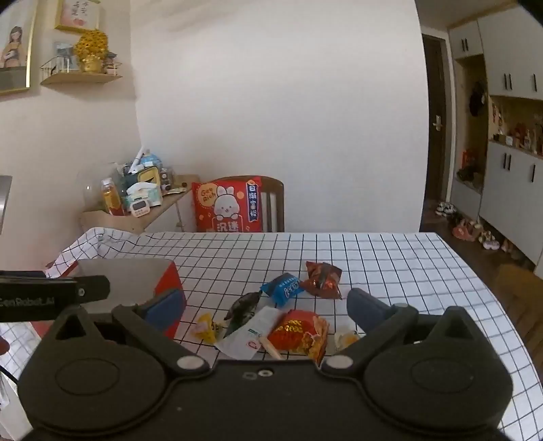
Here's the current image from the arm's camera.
### Is the breadth of the blue packet smaller than 100 mm?
(A) Yes
(B) No
(A) Yes

### Is the blue packet farther from the camera than the red bag at x=225, y=206, or is it the other way around?
(A) the blue packet
(B) the red bag
(B) the red bag

